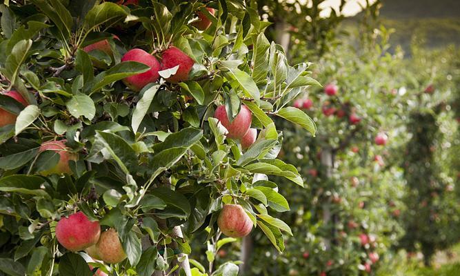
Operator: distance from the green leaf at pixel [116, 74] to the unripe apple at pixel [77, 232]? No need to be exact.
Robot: About 0.3m
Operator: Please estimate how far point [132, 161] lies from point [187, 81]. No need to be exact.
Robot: About 0.2m
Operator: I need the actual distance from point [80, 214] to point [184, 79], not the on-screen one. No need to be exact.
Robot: About 0.3m
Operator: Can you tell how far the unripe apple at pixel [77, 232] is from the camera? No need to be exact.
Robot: About 1.3m
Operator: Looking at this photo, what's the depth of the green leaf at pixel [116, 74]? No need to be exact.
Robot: About 1.3m
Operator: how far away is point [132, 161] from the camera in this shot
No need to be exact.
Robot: About 1.3m
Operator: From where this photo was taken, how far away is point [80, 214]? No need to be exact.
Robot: About 1.4m
